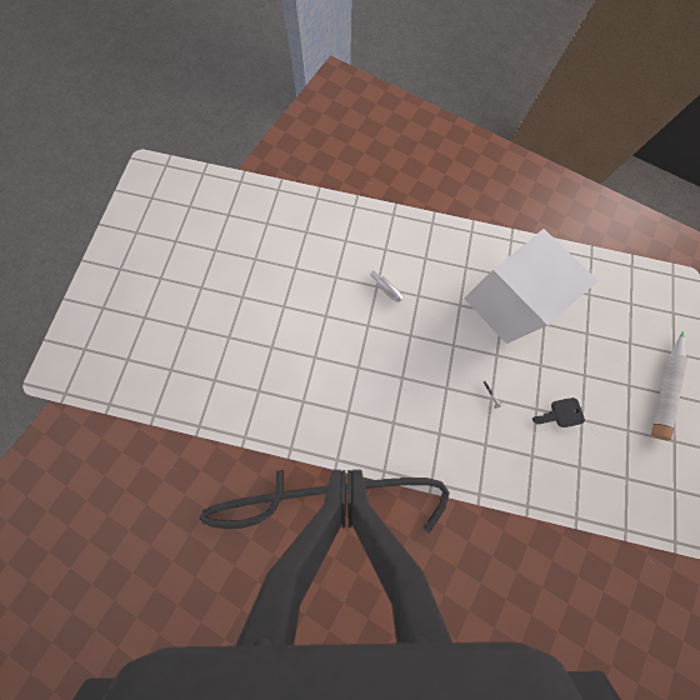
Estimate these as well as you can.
How far from the camera would you say the key located at (563, 414) is? 25.1 cm
How far from the camera would you say the plug located at (386, 286) is? 26.7 cm
How far from the camera would you say the bolt located at (493, 395) is? 25.2 cm
How far from the camera would you say the spot at (11, 208) is? 117.1 cm
How far from the camera would you say the spot at (469, 519) is? 23.6 cm
